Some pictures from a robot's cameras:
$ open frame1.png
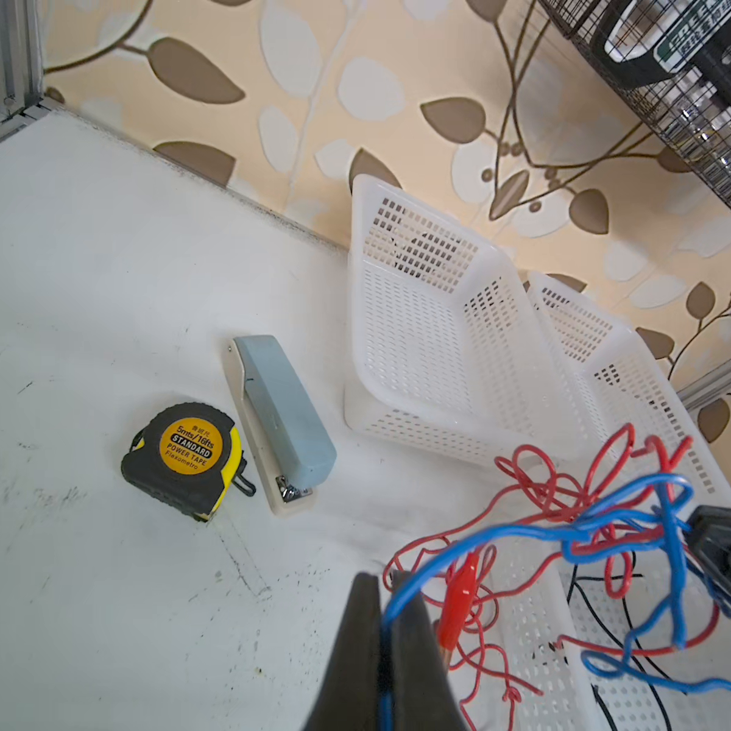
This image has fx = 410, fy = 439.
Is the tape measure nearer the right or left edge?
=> left
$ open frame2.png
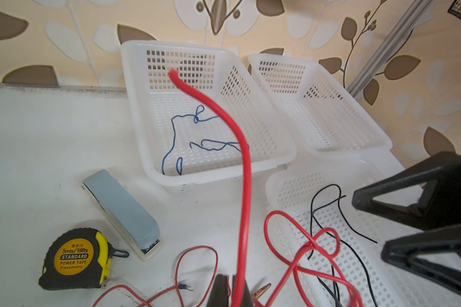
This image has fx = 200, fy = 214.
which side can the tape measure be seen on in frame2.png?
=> left
